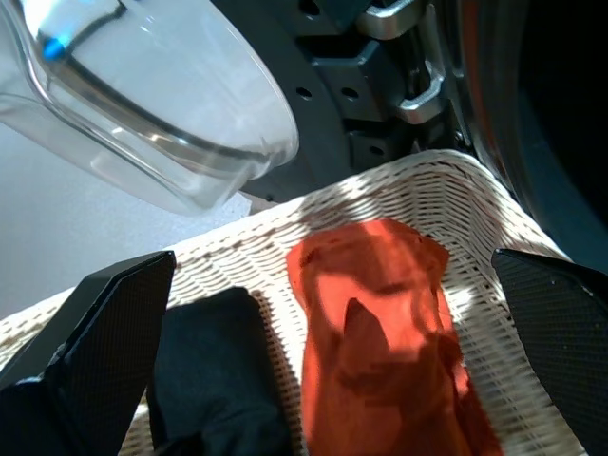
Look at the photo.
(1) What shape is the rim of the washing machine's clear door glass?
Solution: The rim of the clear glass is rounded.
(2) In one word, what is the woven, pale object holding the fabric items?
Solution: Basket
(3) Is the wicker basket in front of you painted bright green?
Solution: No, the wicker basket is white or cream.
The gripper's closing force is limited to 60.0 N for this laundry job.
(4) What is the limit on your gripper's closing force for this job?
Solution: 60.0 N
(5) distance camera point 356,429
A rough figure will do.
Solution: Roughly 21 cm.
